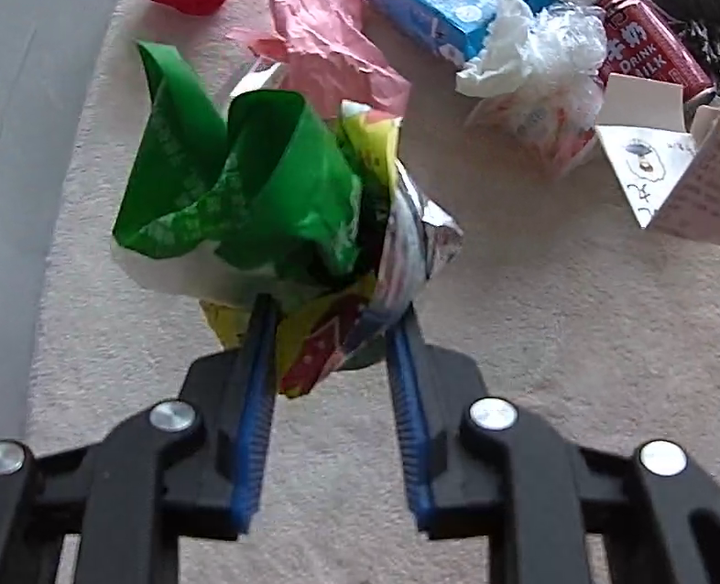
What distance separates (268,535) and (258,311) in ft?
0.678

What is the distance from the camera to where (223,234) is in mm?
95

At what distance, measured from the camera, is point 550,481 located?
7.1cm

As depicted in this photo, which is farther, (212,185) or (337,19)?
(337,19)

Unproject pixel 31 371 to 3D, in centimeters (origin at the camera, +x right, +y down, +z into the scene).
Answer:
(-18.8, 5.5, 28.8)

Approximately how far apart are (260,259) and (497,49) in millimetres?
221

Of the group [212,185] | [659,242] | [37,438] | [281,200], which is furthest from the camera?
[659,242]

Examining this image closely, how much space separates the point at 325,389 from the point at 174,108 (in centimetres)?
20.6

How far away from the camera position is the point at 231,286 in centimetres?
10.9

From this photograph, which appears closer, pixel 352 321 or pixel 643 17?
pixel 352 321

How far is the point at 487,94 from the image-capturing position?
10.83 inches

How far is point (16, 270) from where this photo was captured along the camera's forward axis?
1.007ft

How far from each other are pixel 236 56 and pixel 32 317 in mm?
213

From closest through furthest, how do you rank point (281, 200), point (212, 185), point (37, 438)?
point (281, 200) → point (212, 185) → point (37, 438)

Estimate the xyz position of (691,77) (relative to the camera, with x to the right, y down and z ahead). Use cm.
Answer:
(19.9, -11.6, 27.4)

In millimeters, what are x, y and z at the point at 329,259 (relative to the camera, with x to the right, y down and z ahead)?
(-5, -6, 98)

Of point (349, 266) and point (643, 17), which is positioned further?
point (643, 17)

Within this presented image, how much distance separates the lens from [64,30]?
1.151 ft

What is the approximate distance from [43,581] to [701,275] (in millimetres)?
360

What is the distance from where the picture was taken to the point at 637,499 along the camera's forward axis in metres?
0.070

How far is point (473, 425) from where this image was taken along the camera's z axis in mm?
81

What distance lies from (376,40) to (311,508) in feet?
0.942

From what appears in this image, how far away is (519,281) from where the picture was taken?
0.307 m
